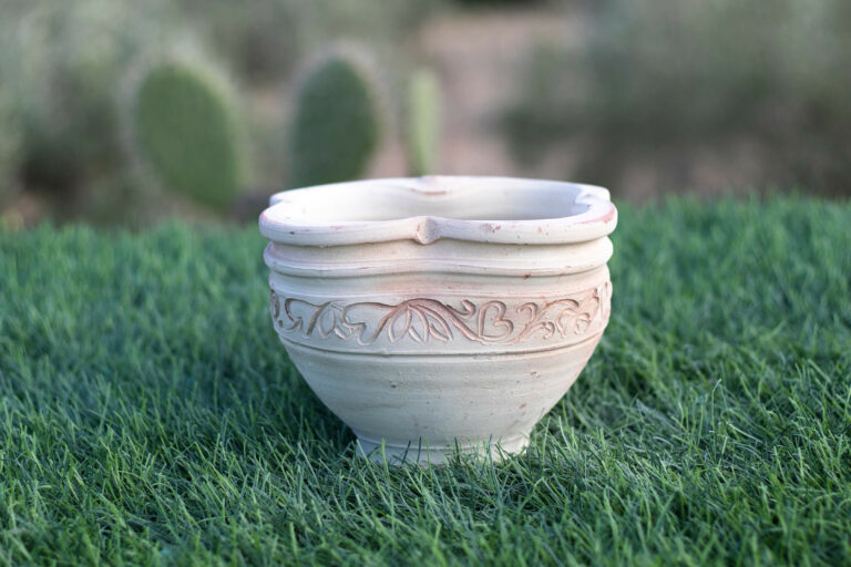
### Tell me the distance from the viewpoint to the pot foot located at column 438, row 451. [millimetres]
About 999 millimetres.

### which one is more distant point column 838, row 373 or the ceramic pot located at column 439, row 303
Point column 838, row 373.

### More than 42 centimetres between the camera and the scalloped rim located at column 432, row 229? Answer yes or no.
Yes.

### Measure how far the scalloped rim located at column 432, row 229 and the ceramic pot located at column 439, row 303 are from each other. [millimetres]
About 51 millimetres.

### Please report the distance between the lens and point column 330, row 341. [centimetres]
About 95.2 centimetres.

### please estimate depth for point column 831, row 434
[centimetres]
About 97.8 centimetres.

